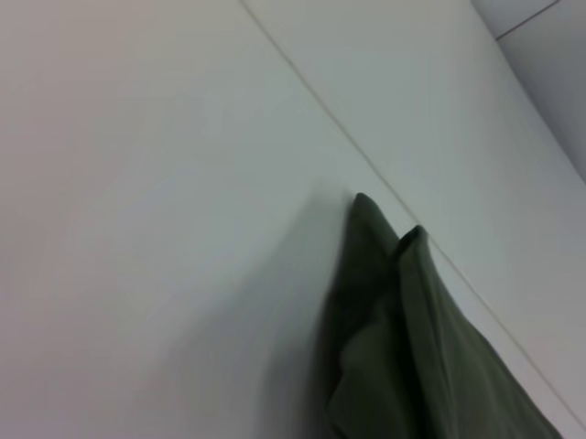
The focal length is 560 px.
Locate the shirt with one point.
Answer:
[403,347]

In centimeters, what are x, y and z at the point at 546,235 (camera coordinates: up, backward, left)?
(-1.4, -61.9, -28.5)

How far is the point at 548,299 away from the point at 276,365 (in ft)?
1.293

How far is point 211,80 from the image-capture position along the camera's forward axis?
0.275m

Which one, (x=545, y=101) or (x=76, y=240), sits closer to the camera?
(x=76, y=240)

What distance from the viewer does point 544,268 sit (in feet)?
1.847

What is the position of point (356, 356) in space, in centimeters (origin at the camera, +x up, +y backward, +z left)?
(-5.6, -23.3, -2.9)

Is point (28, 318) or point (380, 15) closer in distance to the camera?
point (28, 318)

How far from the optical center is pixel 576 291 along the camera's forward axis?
616 mm

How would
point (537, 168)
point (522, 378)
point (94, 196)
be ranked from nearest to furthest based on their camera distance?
1. point (94, 196)
2. point (522, 378)
3. point (537, 168)

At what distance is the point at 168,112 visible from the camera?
24.1 cm

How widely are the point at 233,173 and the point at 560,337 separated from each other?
0.393 meters

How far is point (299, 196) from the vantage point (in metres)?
0.291

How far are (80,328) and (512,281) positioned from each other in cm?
39.9

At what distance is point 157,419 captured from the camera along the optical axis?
17.7 cm

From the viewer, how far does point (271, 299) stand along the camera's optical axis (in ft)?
0.793

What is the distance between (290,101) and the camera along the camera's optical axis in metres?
0.324

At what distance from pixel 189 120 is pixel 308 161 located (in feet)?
0.279
